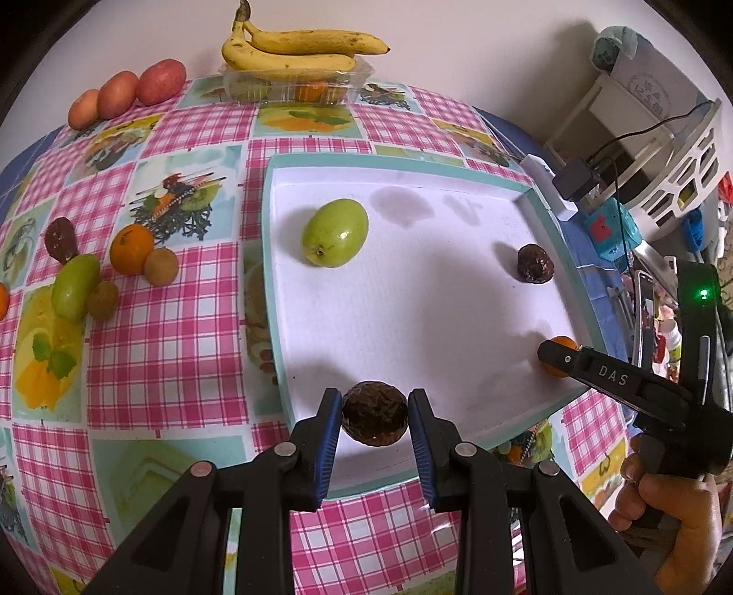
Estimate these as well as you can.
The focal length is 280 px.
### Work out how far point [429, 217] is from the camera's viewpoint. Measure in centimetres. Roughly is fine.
About 23 cm from the camera.

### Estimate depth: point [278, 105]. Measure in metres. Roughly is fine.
I'd estimate 0.25 m.

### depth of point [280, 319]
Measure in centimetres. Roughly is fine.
About 17 cm.

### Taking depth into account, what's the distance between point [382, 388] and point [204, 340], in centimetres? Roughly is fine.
It's about 11 cm.

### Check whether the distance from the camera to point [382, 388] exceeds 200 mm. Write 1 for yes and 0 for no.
0

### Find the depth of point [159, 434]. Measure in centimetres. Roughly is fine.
Approximately 12 cm.

